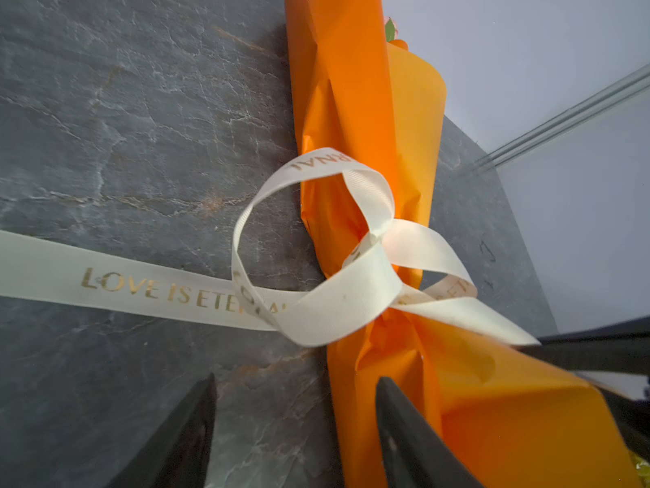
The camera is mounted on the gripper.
Input: As the camera sees it, are both 'the gripper isn't left of the cream lettered ribbon at pixel (79, 273)' and 'the cream lettered ribbon at pixel (79, 273) isn't right of the gripper' true?
Output: yes
Input: If horizontal pixel positions are counted from the image's left edge, is the cream lettered ribbon at pixel (79, 273)'s value larger or smaller than the gripper's?
Output: smaller
